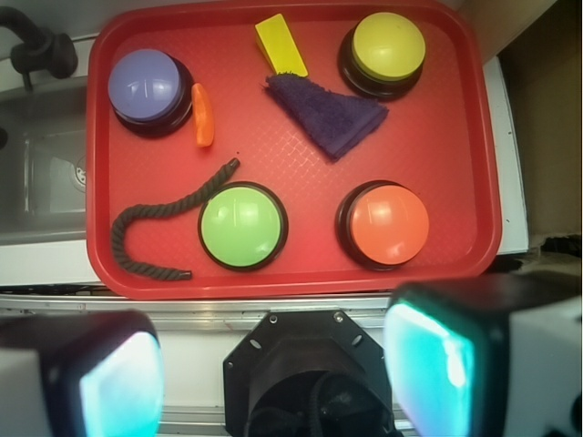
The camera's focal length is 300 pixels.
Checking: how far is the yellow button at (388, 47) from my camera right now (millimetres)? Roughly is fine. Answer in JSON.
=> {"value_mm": 276}
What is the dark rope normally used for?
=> It is normally used for tying or pulling things.
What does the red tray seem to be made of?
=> Textured plastic
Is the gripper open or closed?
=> It is open.
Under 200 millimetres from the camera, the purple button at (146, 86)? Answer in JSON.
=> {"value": false}
